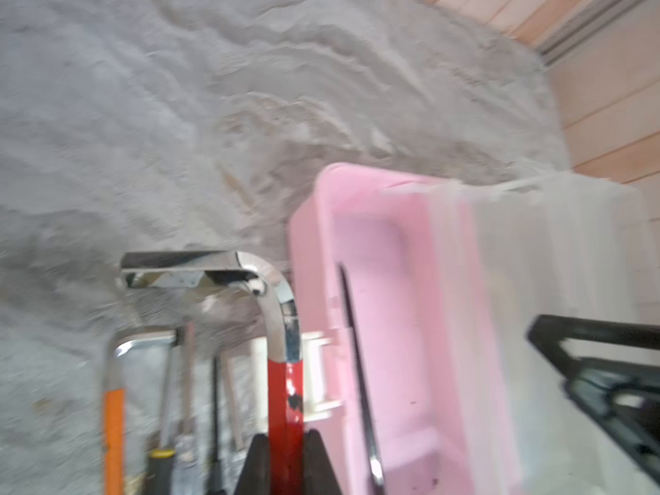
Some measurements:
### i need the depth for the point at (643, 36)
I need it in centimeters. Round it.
60 cm

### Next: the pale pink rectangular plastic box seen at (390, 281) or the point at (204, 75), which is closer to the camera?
The point at (204, 75)

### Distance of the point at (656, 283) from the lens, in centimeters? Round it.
32 cm

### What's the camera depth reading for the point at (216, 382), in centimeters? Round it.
22 cm

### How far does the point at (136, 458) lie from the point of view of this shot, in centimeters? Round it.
18 cm

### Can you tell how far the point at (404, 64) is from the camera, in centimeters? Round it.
43 cm

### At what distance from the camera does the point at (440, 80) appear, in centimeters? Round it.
46 cm

